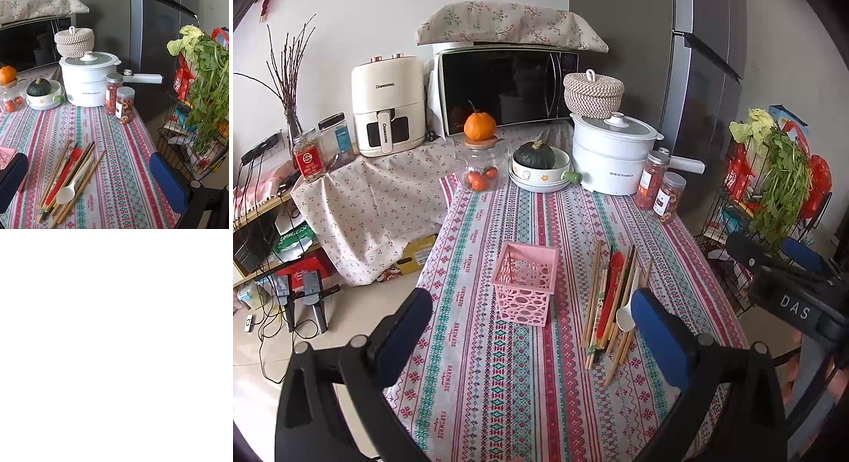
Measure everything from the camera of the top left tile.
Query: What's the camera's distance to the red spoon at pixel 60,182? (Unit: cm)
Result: About 30.7 centimetres.
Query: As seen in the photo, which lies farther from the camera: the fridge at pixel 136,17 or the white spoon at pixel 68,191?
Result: The fridge.
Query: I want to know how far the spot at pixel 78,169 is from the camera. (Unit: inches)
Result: About 13.9 inches.
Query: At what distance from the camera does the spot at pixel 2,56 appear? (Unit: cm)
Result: About 48.2 centimetres.
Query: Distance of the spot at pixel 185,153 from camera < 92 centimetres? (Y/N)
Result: Y.
